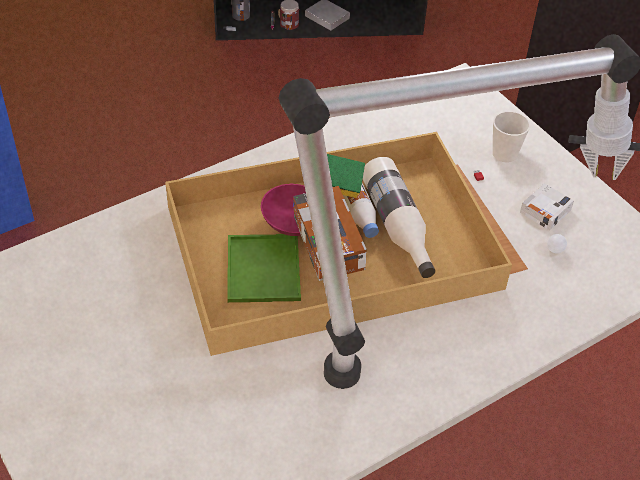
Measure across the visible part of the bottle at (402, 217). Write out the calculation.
Actual size ≈ 7.3 cm
Edges: (385, 226), (417, 210)
Size in the image = √((417 - 385)² + (226 - 210)²) = 36 px
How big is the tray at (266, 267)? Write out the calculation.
Actual size ≈ 14.0 cm
Edges: (228, 269), (298, 267)
Size in the image = √((298 - 228)² + (269 - 267)²) = 70 px
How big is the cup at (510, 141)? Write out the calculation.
Actual size ≈ 11.1 cm
Edges: (509, 161), (512, 111)
Size in the image = √((512 - 509)² + (161 - 111)²) = 50 px
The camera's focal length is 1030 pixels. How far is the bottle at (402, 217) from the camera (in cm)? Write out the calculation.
Distance from the camera = focal length × actual size / size in the image = 1030 × 7.3 / 36 = 208.9 cm
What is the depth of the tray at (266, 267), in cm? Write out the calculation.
Distance from the camera = focal length × actual size / size in the image = 1030 × 14.0 / 70 = 206.0 cm
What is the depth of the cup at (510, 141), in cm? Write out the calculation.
Distance from the camera = focal length × actual size / size in the image = 1030 × 11.1 / 50 = 228.7 cm
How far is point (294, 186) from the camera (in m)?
2.156
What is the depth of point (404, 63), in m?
3.908
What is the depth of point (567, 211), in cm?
219.0
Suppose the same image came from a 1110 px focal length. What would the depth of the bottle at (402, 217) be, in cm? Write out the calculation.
Distance from the camera = focal length × actual size / size in the image = 1110 × 7.3 / 36 = 225.1 cm
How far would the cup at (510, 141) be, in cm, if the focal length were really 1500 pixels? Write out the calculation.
Distance from the camera = focal length × actual size / size in the image = 1500 × 11.1 / 50 = 333.0 cm
